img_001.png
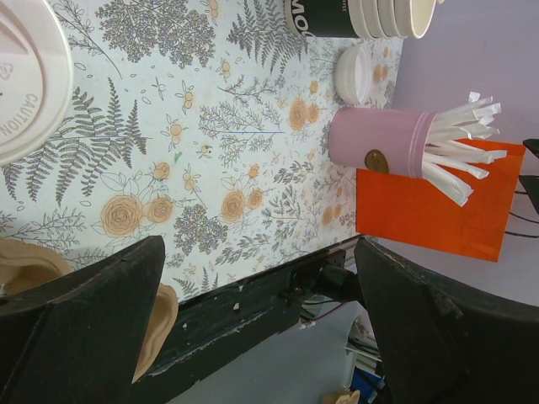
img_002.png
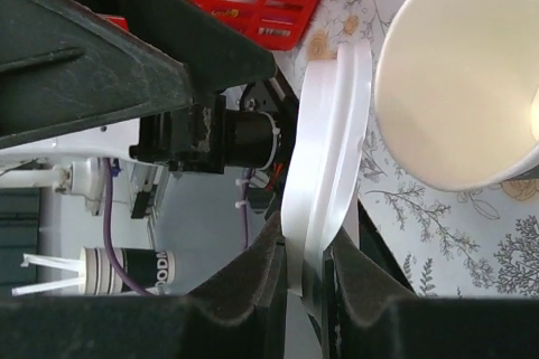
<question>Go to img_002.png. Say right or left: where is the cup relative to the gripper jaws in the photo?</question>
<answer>Right</answer>
